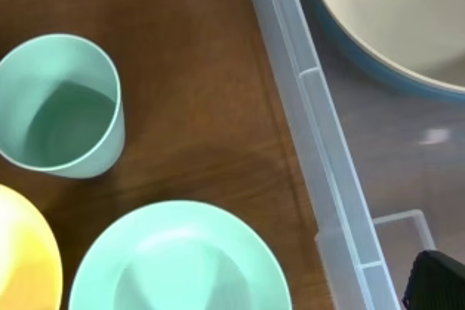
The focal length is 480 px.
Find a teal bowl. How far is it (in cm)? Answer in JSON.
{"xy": [179, 295], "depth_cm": 30.2}
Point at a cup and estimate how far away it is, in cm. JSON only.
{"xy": [52, 106], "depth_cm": 33.0}
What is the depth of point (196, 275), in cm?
30.5
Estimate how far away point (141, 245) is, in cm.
30.4
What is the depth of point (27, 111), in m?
0.306
